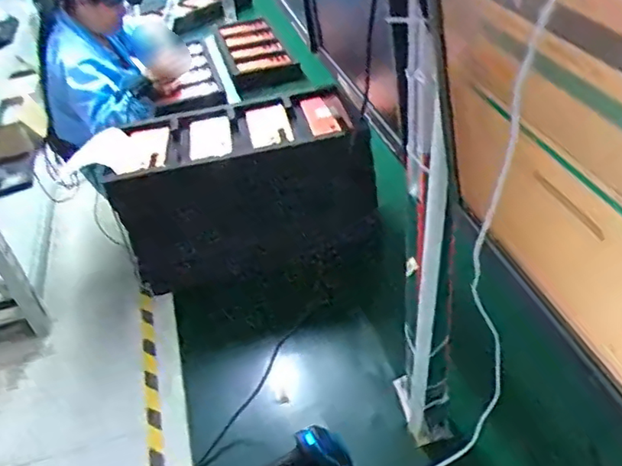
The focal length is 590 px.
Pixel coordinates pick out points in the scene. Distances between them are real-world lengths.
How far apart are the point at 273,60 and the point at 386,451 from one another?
1.526 m

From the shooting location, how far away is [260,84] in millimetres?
2171

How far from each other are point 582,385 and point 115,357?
5.701 ft

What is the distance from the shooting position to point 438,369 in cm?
83.7

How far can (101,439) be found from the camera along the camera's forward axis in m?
1.723

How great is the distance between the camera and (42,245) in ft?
6.855

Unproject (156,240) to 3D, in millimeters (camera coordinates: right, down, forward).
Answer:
(-310, 15, 1190)

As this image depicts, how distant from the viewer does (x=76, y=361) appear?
196.0cm

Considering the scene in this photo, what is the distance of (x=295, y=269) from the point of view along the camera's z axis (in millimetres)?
1305

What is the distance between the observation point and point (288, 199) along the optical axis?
1.186 meters

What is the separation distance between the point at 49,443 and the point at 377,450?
1.190 m

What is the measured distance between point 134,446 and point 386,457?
1014 mm

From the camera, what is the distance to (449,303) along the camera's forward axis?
758 mm

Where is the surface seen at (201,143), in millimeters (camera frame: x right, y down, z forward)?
(-224, -184, 1213)

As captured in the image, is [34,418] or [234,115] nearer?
[234,115]

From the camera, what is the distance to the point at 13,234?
211.5cm

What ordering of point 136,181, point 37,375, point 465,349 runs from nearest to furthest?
point 465,349
point 136,181
point 37,375

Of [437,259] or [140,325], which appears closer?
[437,259]

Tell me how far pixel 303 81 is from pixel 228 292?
1201mm

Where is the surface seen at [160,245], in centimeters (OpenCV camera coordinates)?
(-30.6, 2.6, 120.4)

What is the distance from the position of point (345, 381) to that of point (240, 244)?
0.525 meters

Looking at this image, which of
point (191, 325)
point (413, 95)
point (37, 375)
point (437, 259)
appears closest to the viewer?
point (413, 95)

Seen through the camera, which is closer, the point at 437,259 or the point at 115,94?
the point at 437,259
